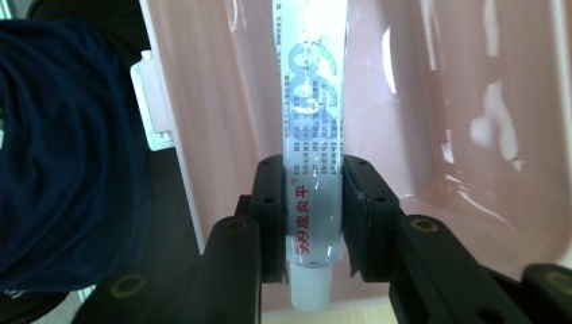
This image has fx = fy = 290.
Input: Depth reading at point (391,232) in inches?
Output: Roughly 3.0 inches.
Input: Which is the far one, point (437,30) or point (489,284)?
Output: That's point (437,30).
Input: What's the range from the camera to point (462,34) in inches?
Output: Point (462,34) sits about 9.1 inches away.
